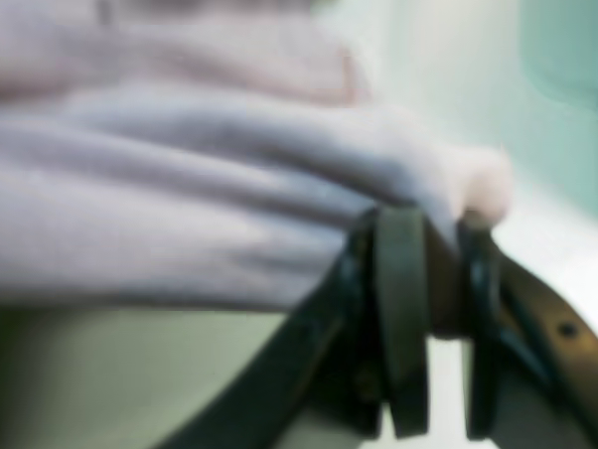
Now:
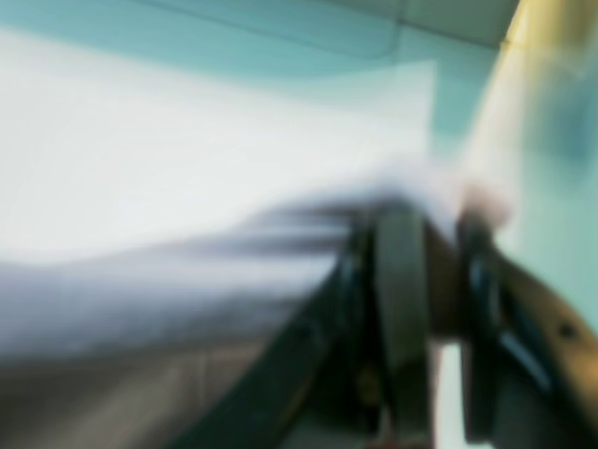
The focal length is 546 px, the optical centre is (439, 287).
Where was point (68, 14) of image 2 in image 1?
out of view
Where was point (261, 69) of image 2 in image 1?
out of view
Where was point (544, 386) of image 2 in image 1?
on the gripper
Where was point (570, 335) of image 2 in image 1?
on the gripper
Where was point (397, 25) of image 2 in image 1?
out of view
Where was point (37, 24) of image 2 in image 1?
out of view
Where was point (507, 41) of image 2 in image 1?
out of view
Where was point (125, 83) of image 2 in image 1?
out of view
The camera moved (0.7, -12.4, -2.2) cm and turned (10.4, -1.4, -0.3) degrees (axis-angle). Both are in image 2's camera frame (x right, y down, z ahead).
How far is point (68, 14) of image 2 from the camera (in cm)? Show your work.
Same point in image 1: out of view, so can't triangulate
Depth by eye ≈ 43.7 cm
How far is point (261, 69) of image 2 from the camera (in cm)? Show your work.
Same point in image 1: out of view, so can't triangulate
Depth by eye ≈ 46.3 cm
